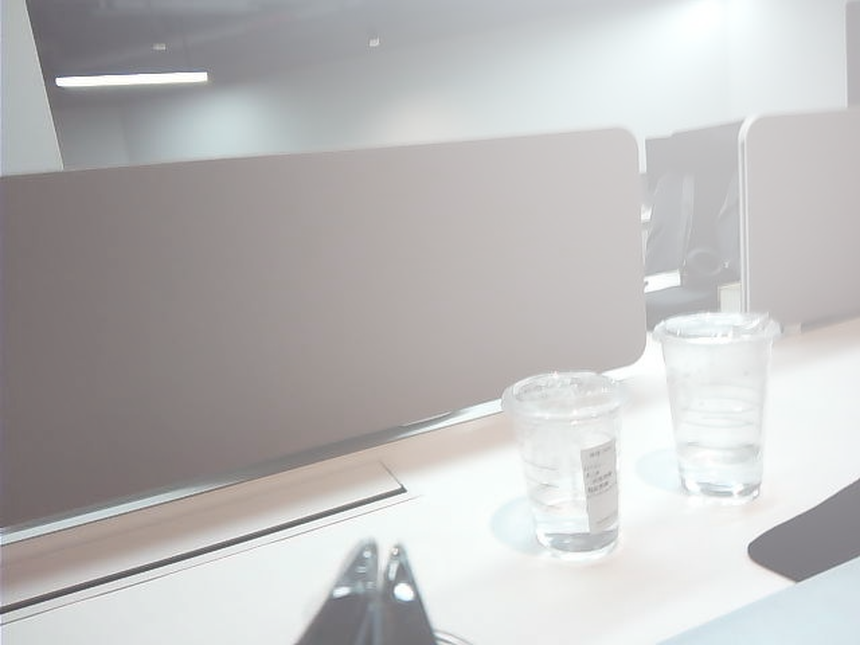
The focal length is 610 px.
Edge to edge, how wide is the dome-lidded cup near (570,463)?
Probably around 7.2 cm.
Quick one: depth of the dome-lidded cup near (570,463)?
Depth: 45.1 cm.
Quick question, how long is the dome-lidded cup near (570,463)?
Best guess, 14.0 cm.
